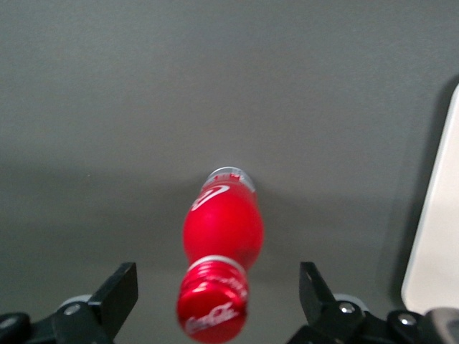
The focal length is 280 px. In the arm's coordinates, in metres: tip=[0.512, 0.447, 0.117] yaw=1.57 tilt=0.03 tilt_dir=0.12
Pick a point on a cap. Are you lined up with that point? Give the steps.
Cap: at (212, 308)
Spot straight below the gripper: (215, 267)
Error right in the picture ≈ 0.002 m
Error up in the picture ≈ 0.004 m
Picture right, in the arm's axes = (cos(yaw), sin(yaw)) = (cos(1.57), sin(1.57)) = (0.001, 1.000)
Picture up, in the arm's axes = (-sin(yaw), cos(yaw)) = (-1.000, 0.001)
Move = error right * picture right + error up * picture up = 0.002 * (0.001, 1.000) + 0.004 * (-1.000, 0.001) = (-0.004, 0.002) m
Goal = tip + move = (0.512, 0.447) + (-0.004, 0.002) = (0.508, 0.449) m
Distance to move = sqrt((-0.004)^2 + 0.002^2) = 0.004 m
Lined up (within 0.02 m)? 0.004 < 0.02, so yes
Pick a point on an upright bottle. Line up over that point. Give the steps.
Upright bottle: at (222, 228)
Spot straight below the gripper: (215, 267)
Error right in the picture ≈ 0.005 m
Error up in the picture ≈ 0.022 m
Picture right, in the arm's axes = (cos(yaw), sin(yaw)) = (cos(1.57), sin(1.57)) = (0.001, 1.000)
Picture up, in the arm's axes = (-sin(yaw), cos(yaw)) = (-1.000, 0.001)
Move = error right * picture right + error up * picture up = 0.005 * (0.001, 1.000) + 0.022 * (-1.000, 0.001) = (-0.022, 0.005) m
Goal = tip + move = (0.512, 0.447) + (-0.022, 0.005) = (0.490, 0.452) m
Distance to move = sqrt((-0.022)^2 + 0.005^2) = 0.023 m
Lined up to begin with (within 0.02 m)? 0.023 >= 0.02, so no
